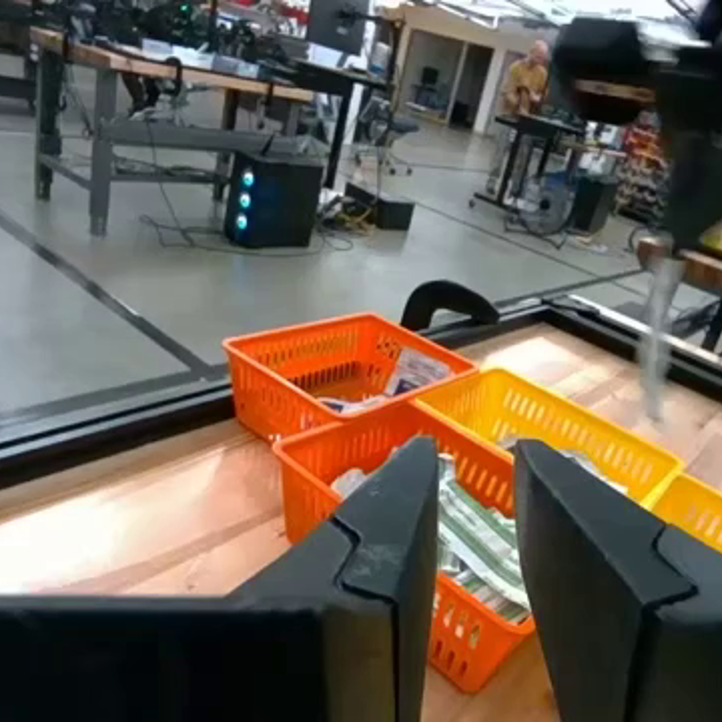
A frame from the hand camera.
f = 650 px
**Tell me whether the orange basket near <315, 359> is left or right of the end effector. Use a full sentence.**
With the gripper as reference, the orange basket near <315, 359> sits to the left.

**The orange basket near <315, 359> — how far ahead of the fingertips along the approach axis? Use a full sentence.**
Along where the gripper points, the separation between its tips and the orange basket near <315, 359> is 36.9 centimeters.

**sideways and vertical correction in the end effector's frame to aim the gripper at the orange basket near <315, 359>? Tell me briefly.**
It's 9.1 centimeters left and 10.8 centimeters down.

